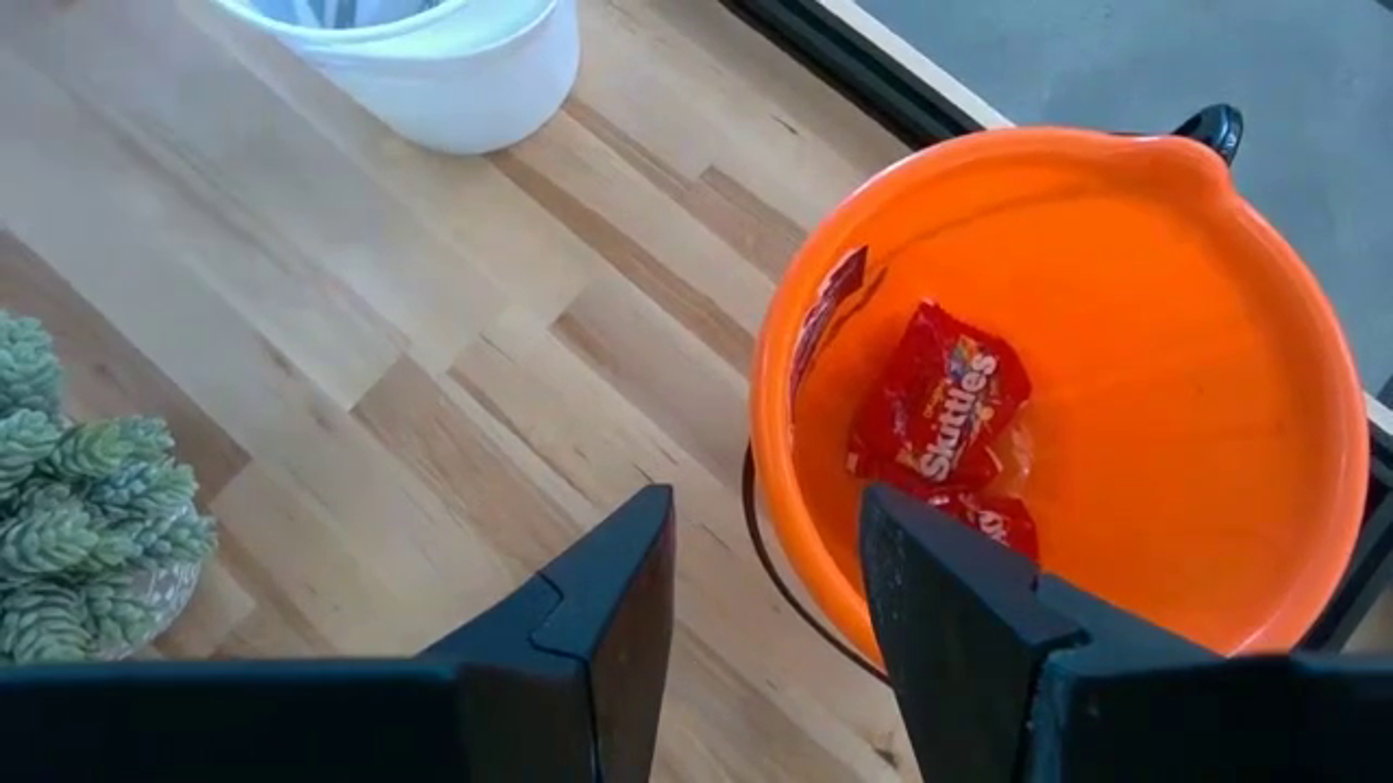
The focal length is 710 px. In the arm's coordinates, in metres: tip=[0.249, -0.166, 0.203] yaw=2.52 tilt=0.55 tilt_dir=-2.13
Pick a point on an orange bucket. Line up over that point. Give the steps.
Orange bucket: at (1080, 238)
Where the gripper would land: (762, 517)
Error right in the picture: about 0.108 m
Error up in the picture: about 0.092 m
Picture right, in the arm's axes = (cos(yaw), sin(yaw)) = (cos(2.52), sin(2.52)) = (-0.813, 0.582)
Picture up, in the arm's axes = (-sin(yaw), cos(yaw)) = (-0.582, -0.813)
Move = error right * picture right + error up * picture up = 0.108 * (-0.813, 0.582) + 0.092 * (-0.582, -0.813) = (-0.141, -0.012) m
New position = tip + move = (0.249, -0.166) + (-0.141, -0.012) = (0.108, -0.178) m
Length of the move = sqrt((-0.141)^2 + (-0.012)^2) = 0.142 m
Lined up to begin with (within 0.02 m)? 0.142 >= 0.02, so no
